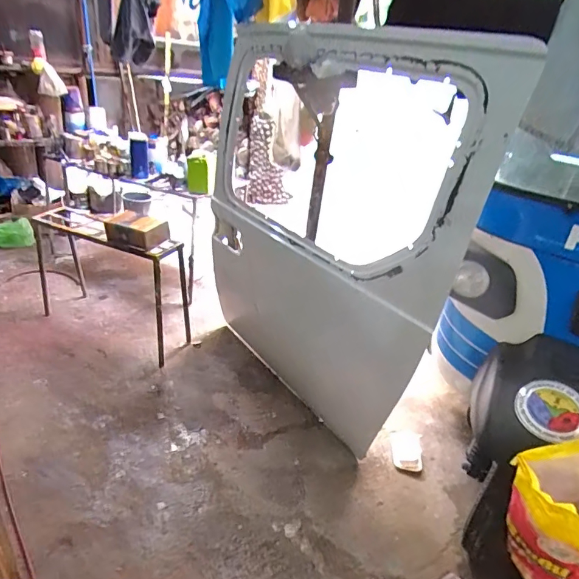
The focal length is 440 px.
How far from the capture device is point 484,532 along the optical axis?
1.345 m

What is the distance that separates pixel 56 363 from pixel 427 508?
5.549 ft

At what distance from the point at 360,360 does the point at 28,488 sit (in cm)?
124.1

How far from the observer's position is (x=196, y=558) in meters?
1.405

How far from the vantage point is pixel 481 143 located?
3.721ft

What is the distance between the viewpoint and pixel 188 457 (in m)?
1.708

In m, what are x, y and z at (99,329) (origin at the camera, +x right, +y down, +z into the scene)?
(-0.974, 0.204, 2.273)

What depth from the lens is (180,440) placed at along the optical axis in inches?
69.61

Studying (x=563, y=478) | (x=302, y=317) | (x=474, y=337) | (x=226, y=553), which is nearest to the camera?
(x=563, y=478)

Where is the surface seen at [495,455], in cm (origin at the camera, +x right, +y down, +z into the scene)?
(66.4, 53.3, 142.6)

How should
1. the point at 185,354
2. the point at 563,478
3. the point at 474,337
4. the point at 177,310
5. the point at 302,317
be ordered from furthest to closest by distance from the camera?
the point at 177,310
the point at 185,354
the point at 302,317
the point at 474,337
the point at 563,478

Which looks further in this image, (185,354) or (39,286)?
(39,286)

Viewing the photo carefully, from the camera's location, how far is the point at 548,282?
1.370 metres

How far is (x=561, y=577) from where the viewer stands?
1111 millimetres

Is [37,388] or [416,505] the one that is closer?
[416,505]

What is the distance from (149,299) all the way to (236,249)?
33.28 inches

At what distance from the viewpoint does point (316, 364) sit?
1.965 m

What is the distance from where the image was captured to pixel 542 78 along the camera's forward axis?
104.6 cm

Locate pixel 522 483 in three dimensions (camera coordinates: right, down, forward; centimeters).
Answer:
(58.8, 49.0, 112.0)

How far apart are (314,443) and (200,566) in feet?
2.128

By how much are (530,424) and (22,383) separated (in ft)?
6.387

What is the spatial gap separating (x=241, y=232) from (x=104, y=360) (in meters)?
0.868
